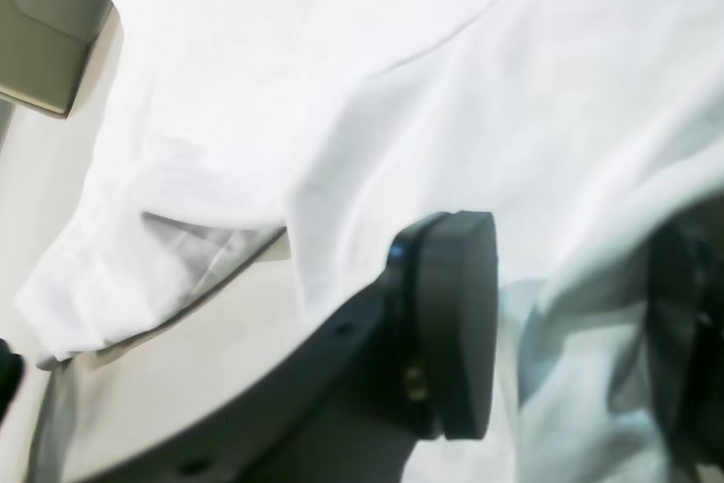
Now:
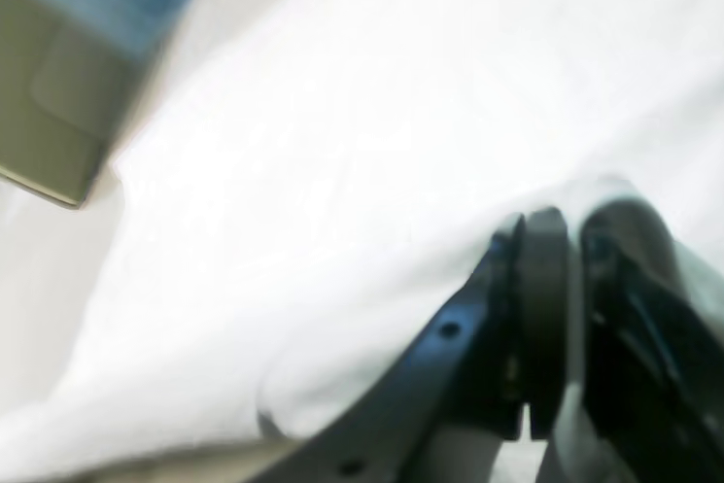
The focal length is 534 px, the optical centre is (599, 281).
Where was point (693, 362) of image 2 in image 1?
on the gripper
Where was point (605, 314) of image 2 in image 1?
on the gripper
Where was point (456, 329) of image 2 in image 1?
on the gripper
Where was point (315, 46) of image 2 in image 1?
out of view
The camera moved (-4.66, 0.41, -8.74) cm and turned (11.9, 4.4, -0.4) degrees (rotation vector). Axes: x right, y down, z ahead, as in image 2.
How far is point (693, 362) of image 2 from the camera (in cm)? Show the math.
Same point in image 1: it moves with the camera, so can't triangulate
Depth by eye ~ 7.6 cm
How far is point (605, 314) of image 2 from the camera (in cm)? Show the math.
Same point in image 1: it moves with the camera, so can't triangulate
Depth by eye ~ 9.5 cm
